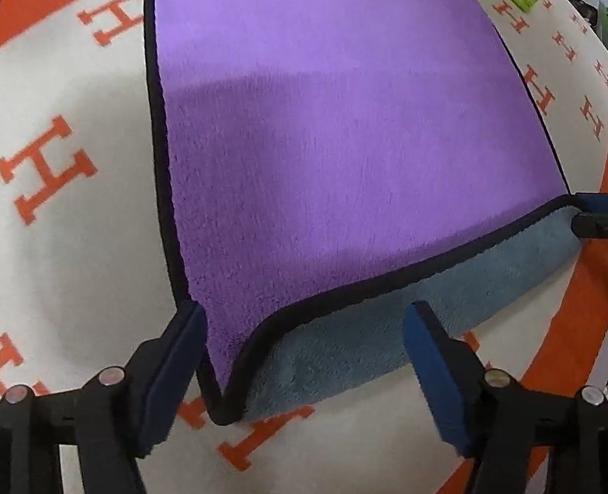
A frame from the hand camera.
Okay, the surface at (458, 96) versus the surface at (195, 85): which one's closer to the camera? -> the surface at (195, 85)
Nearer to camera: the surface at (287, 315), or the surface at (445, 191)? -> the surface at (287, 315)
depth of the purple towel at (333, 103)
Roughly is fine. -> about 7 in
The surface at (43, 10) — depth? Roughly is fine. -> about 6 in
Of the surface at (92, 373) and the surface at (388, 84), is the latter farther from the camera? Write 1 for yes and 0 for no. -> 1
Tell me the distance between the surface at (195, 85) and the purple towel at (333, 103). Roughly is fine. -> about 3 in
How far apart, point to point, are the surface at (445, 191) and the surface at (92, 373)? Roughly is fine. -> about 8 in
